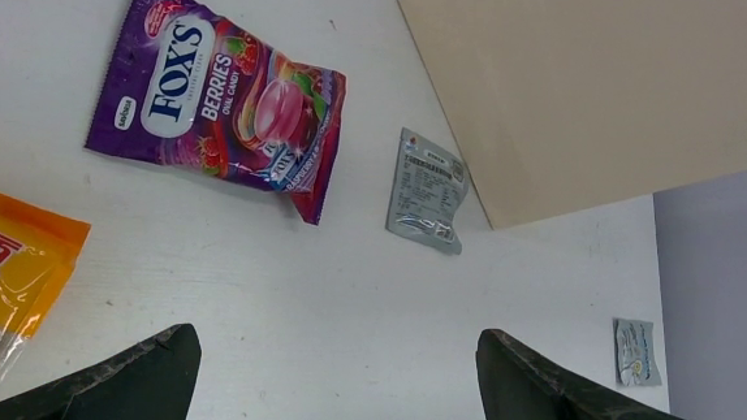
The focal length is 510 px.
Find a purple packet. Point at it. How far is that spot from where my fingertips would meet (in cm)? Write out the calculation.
Where the fingertips would meet: pixel (334, 339), depth ~ 14.9 cm
Purple packet: pixel (199, 95), depth ~ 35.1 cm
Ahead = object depth - fingertip depth = 35.1 - 14.9 = 20.2 cm
Right of the fingertips ~ -10.1 cm
Down from the fingertips ~ -14.5 cm
Distance = sqrt(ahead**2 + right**2 + down**2) = sqrt(20.2**2 + (-10.1)**2 + (-14.5)**2) = 26.8 cm
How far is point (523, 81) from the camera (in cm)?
46.7
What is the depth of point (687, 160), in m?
0.411
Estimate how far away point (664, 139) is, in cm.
41.5
